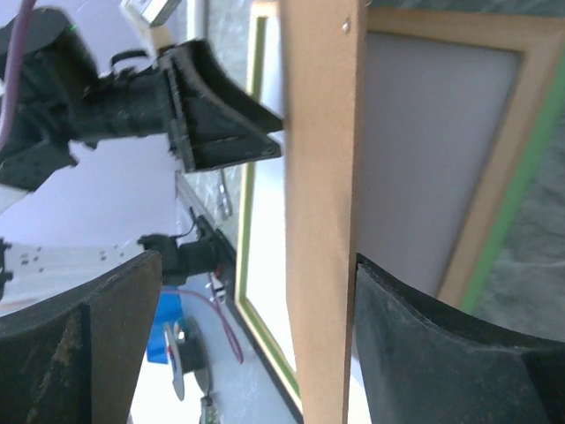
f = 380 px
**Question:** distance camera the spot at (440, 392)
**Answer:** Around 6.9 cm.

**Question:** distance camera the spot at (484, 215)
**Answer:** Around 21.9 cm.

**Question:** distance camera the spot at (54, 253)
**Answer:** Around 53.9 cm.

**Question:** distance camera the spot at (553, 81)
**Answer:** Around 19.5 cm.

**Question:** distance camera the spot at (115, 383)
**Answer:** Around 10.4 cm.

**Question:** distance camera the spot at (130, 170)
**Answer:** Around 87.3 cm.

